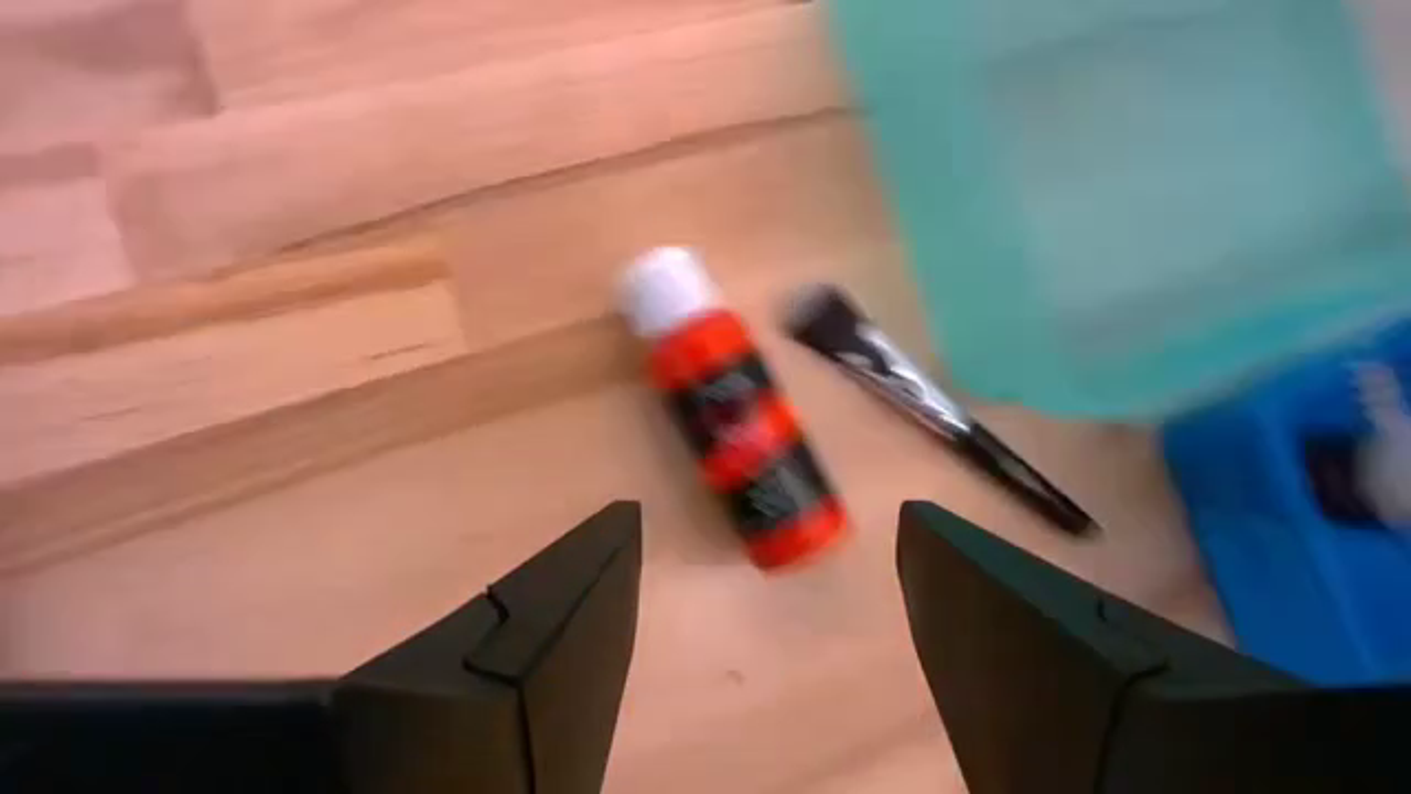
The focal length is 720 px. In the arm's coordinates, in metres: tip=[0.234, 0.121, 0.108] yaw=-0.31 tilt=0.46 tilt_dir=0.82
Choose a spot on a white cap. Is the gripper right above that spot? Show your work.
White cap: pixel (669, 294)
Going straight down, the gripper lands at: (664, 487)
Gap right in the picture ≈ -0.002 m
Gap up in the picture ≈ 0.058 m
Picture right, in the arm's axes = (cos(yaw), sin(yaw)) = (cos(-0.31), sin(-0.31)) = (0.952, -0.305)
Picture up, in the arm's axes = (-sin(yaw), cos(yaw)) = (0.305, 0.952)
Move = gap right · picture right + gap up · picture up = -0.002 · (0.952, -0.305) + 0.058 · (0.305, 0.952) = (0.016, 0.056) m
Target = tip + move = (0.234, 0.121) + (0.016, 0.056) = (0.250, 0.177) m
Length of the move = √(0.016² + 0.056²) = 0.058 m
Lined up (within 0.02 m)? 0.058 ≥ 0.02, so no
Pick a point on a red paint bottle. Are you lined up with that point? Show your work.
Red paint bottle: pixel (733, 411)
Going straight down, the gripper lands at: (664, 487)
Gap right in the picture ≈ 0.016 m
Gap up in the picture ≈ 0.023 m
Picture right, in the arm's axes = (cos(yaw), sin(yaw)) = (cos(-0.31), sin(-0.31)) = (0.952, -0.305)
Picture up, in the arm's axes = (-sin(yaw), cos(yaw)) = (0.305, 0.952)
Move = gap right · picture right + gap up · picture up = 0.016 · (0.952, -0.305) + 0.023 · (0.305, 0.952) = (0.022, 0.017) m
Target = tip + move = (0.234, 0.121) + (0.022, 0.017) = (0.256, 0.138) m
Length of the move = √(0.022² + 0.017²) = 0.028 m
Lined up (within 0.02 m)? 0.028 ≥ 0.02, so no
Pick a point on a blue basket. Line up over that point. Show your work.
Blue basket: pixel (1310, 574)
Going straight down, the gripper lands at: (664, 487)
Gap right in the picture ≈ 0.195 m
Gap up in the picture ≈ -0.027 m
Picture right, in the arm's axes = (cos(yaw), sin(yaw)) = (cos(-0.31), sin(-0.31)) = (0.952, -0.305)
Picture up, in the arm's axes = (-sin(yaw), cos(yaw)) = (0.305, 0.952)
Move = gap right · picture right + gap up · picture up = 0.195 · (0.952, -0.305) + (-0.027) · (0.305, 0.952) = (0.177, -0.085) m
Target = tip + move = (0.234, 0.121) + (0.177, -0.085) = (0.411, 0.036) m
Length of the move = √(0.177² + (-0.085)²) = 0.196 m
Lined up before the move (within 0.02 m)? 0.196 ≥ 0.02, so no
